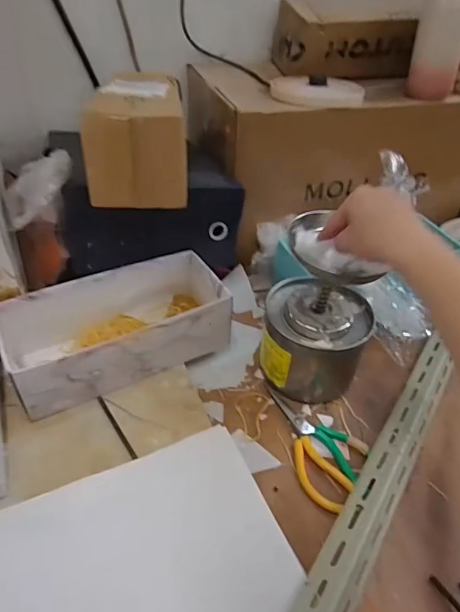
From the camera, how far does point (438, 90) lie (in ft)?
2.411

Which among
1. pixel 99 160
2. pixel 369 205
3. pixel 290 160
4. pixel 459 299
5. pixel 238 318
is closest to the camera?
pixel 459 299

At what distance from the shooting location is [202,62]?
0.792 m

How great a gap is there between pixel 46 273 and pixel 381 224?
18.41 inches

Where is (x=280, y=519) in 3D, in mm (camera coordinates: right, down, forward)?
(54, 226, 469)

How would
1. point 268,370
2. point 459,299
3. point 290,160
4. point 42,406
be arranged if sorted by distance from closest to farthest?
point 459,299, point 42,406, point 268,370, point 290,160

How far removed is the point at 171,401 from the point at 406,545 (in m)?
0.308

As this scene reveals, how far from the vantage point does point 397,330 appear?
66.6 cm

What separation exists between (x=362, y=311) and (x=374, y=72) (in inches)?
19.97

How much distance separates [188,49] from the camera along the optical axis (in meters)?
0.784

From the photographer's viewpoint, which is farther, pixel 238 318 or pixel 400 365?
pixel 238 318

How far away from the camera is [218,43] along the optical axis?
789 mm

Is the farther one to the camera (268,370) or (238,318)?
(238,318)

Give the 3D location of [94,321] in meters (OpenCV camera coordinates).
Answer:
(-0.188, 0.022, 0.633)

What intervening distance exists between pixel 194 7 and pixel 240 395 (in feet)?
2.005

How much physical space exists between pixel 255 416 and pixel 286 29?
0.643 metres

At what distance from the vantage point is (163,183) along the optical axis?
506 mm

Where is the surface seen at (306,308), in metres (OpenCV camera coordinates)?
(0.099, 0.003, 0.577)

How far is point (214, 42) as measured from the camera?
784mm

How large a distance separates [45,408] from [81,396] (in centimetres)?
4.2

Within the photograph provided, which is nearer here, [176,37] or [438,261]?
[438,261]

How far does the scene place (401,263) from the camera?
1.207ft

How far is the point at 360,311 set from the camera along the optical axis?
592 mm
